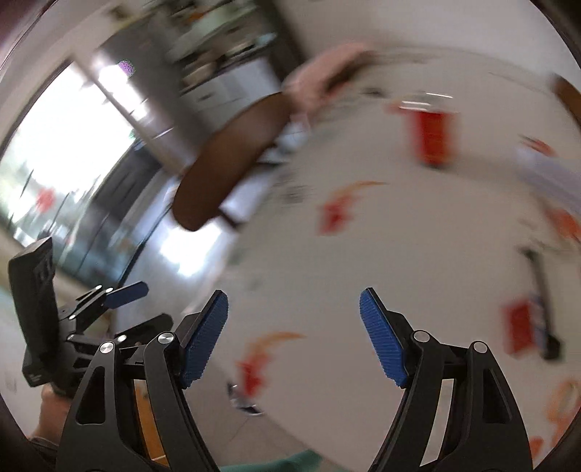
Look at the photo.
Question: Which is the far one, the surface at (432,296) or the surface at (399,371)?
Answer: surface at (432,296)

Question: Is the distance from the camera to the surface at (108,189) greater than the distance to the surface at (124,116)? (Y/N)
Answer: Y.

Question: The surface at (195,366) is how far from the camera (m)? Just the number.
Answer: 0.067

